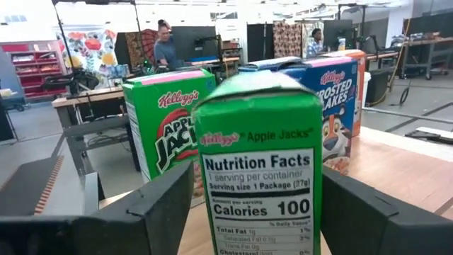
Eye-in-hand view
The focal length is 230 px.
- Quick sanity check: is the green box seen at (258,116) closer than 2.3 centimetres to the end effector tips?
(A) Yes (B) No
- (B) No
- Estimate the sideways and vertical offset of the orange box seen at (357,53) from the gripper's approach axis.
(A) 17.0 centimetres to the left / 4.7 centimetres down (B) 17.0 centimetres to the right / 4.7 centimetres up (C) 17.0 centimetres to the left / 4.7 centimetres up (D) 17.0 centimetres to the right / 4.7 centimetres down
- (B) 17.0 centimetres to the right / 4.7 centimetres up
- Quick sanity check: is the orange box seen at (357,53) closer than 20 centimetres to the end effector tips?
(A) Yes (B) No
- (B) No
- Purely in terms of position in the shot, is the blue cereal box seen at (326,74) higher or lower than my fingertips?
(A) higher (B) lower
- (A) higher
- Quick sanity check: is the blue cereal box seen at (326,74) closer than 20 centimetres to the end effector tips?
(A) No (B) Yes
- (B) Yes
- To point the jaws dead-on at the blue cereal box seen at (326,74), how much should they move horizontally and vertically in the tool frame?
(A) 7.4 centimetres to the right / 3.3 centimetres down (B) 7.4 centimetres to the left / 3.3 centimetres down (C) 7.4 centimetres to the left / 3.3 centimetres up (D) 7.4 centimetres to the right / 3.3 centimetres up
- (D) 7.4 centimetres to the right / 3.3 centimetres up
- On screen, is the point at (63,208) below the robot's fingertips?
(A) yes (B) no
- (A) yes
